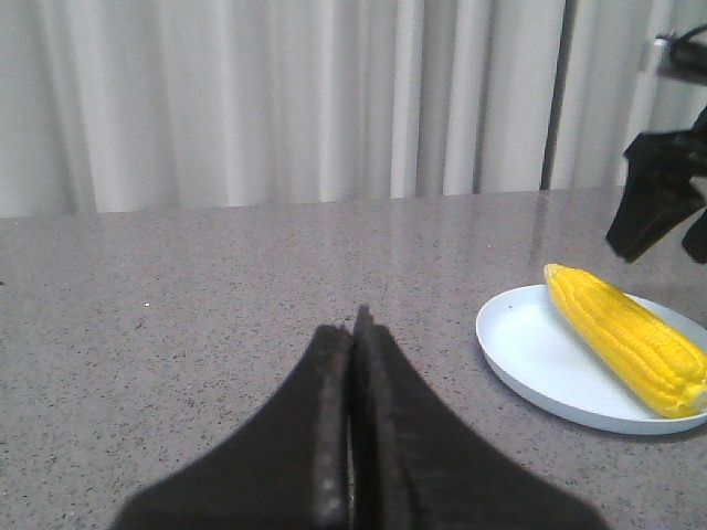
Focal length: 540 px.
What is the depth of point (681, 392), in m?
0.344
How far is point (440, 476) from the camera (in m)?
0.065
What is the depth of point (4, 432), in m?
0.353
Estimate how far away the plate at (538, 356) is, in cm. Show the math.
Physical size ≈ 15.8 cm
Opposite edges: (485, 303), (651, 435)
Size in the image = √((651 - 485)² + (435 - 303)²) = 212 px
Depth = focal length × physical size / size in the image = 540 × 15.8 / 212 = 40.2 cm
